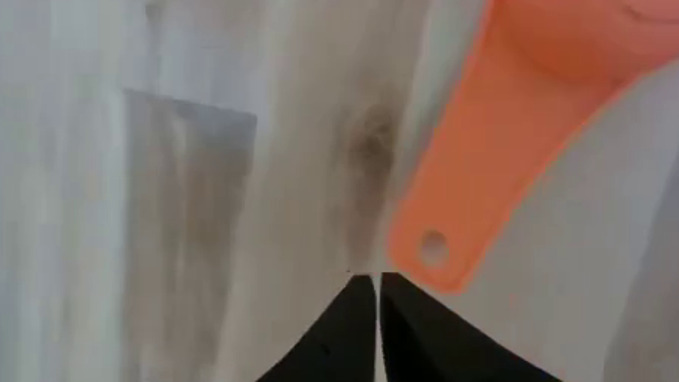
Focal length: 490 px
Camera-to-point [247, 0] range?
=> 144 mm
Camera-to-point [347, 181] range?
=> 153 mm
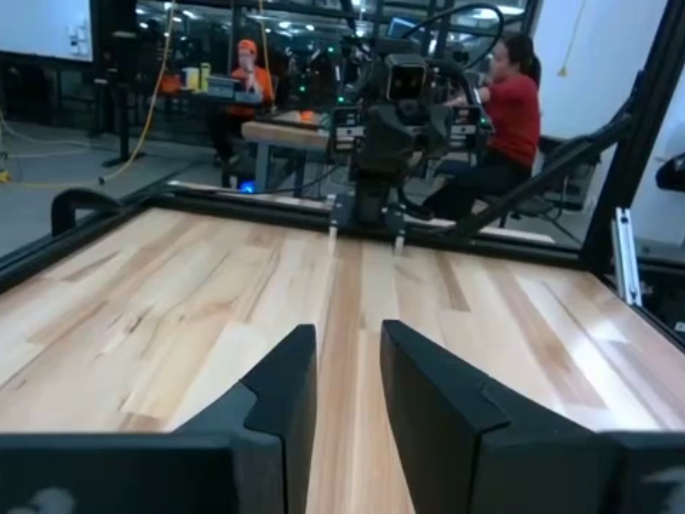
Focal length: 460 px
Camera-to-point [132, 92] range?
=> 3973 mm
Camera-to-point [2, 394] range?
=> 311 mm
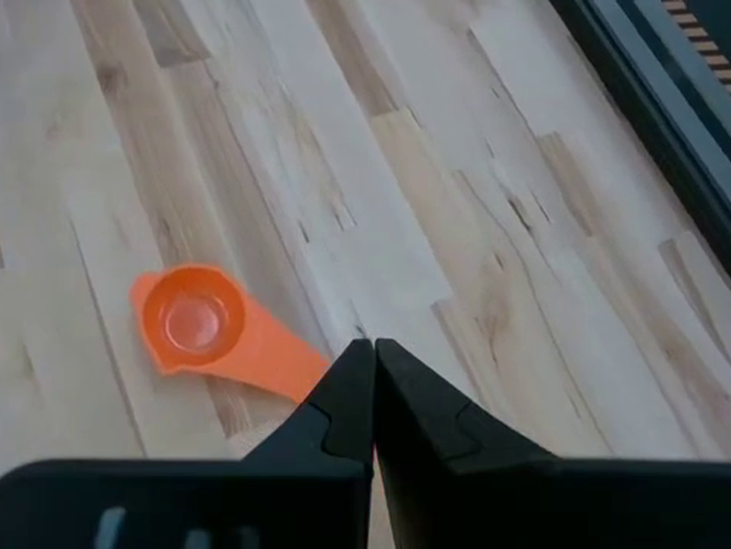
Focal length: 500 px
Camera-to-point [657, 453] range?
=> 346 mm
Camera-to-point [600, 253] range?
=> 388 mm
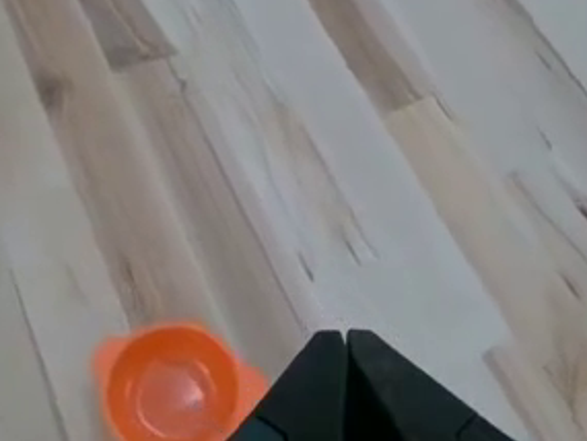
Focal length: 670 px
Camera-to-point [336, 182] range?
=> 372 mm
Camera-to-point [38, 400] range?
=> 305 mm
